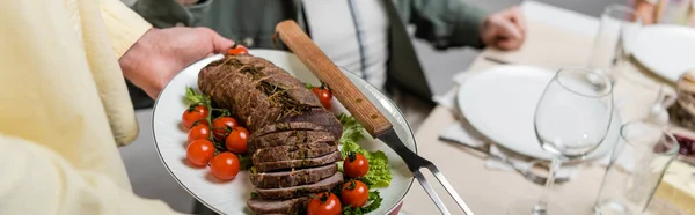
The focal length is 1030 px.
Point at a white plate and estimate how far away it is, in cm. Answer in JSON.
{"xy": [513, 109], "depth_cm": 166.1}
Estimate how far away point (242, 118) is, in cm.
140.4
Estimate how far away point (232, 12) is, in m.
1.85
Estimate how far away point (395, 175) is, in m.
1.35
